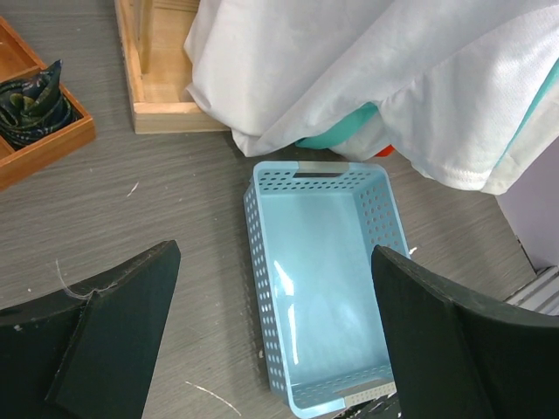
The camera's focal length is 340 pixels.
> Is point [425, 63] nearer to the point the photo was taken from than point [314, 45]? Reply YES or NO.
YES.
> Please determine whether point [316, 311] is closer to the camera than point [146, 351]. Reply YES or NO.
NO.
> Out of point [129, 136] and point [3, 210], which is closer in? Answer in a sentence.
When point [129, 136] and point [3, 210] are compared by distance to the camera, the closer is point [3, 210].
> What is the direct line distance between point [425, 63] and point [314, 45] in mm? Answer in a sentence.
Between point [425, 63] and point [314, 45], the distance is 153mm.
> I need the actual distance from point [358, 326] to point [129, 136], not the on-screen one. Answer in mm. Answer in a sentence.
The distance of point [358, 326] from point [129, 136] is about 420mm.
